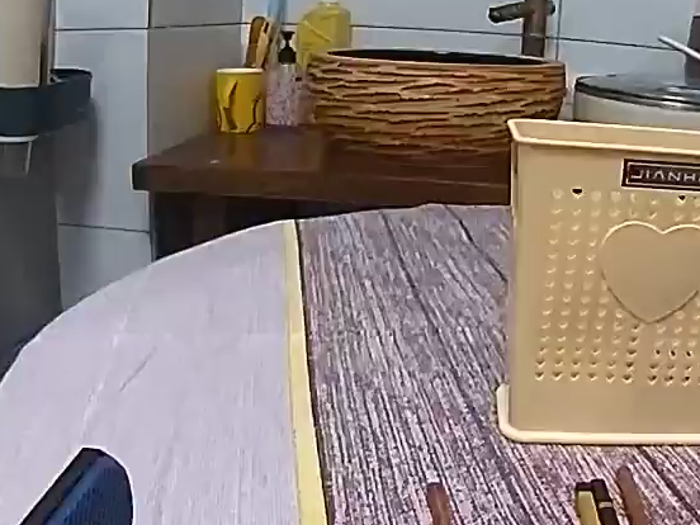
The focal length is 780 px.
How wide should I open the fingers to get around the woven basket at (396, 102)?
0.132 meters.

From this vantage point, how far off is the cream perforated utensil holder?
0.355 meters.

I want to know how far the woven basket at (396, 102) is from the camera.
1.007 meters.

